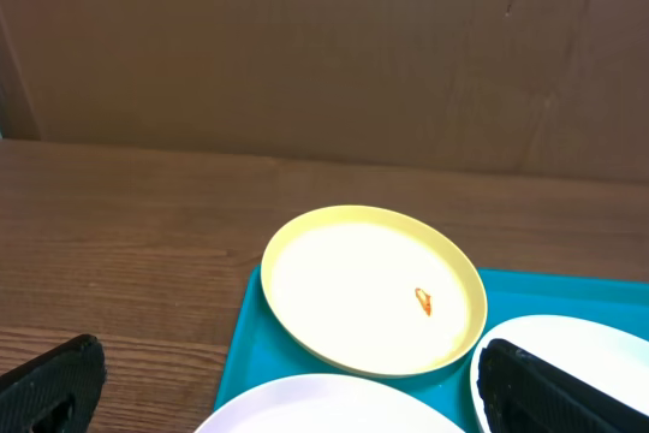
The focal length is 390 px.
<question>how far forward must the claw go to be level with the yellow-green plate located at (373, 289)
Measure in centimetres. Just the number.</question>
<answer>21.2</answer>
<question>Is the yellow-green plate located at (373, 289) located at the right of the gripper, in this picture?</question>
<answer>Yes</answer>
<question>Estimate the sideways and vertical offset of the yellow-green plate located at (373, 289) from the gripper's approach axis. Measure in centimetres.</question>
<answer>7.1 to the right, 13.7 down</answer>
